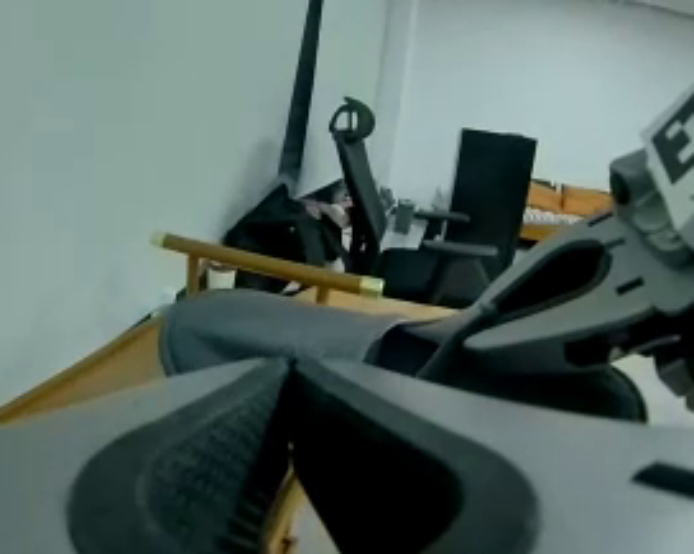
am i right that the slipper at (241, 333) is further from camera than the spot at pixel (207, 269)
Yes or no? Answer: No
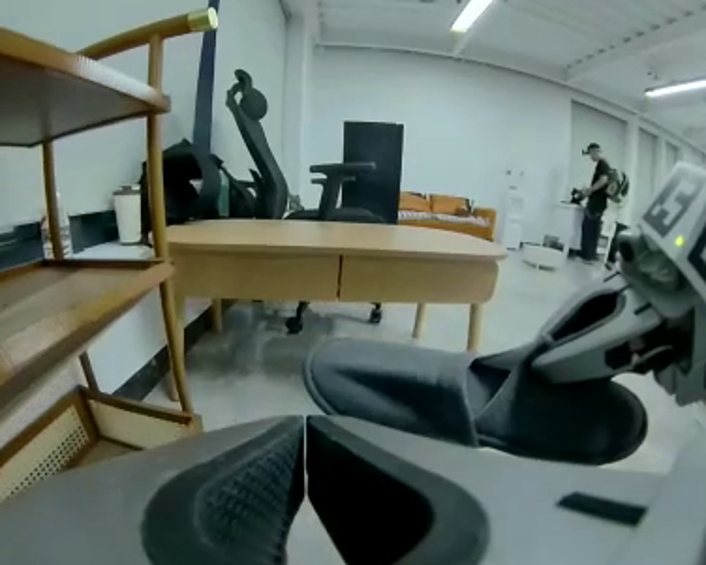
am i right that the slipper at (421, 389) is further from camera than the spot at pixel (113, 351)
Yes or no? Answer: No
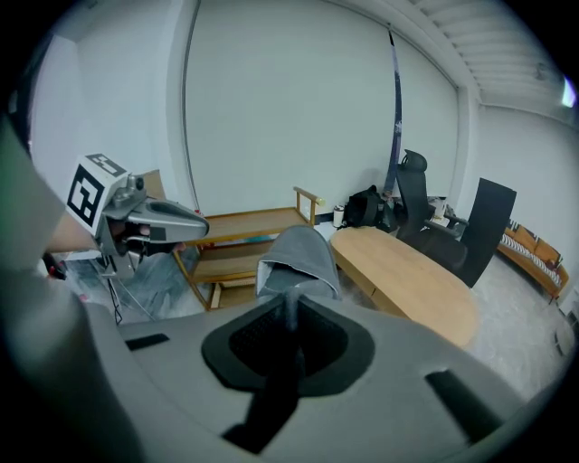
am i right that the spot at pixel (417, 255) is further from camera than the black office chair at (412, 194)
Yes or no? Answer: No
